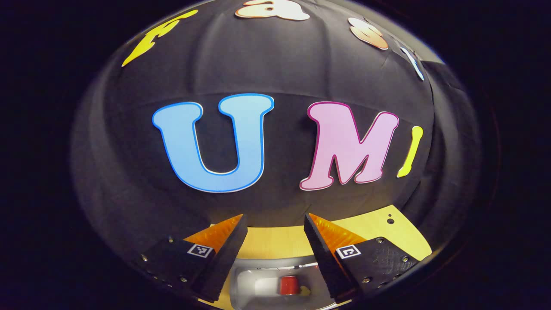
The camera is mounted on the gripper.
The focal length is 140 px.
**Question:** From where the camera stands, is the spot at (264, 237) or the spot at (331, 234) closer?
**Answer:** The spot at (331, 234).

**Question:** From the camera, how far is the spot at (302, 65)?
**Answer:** About 0.258 m.

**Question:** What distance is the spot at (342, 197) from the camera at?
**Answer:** About 0.492 m.

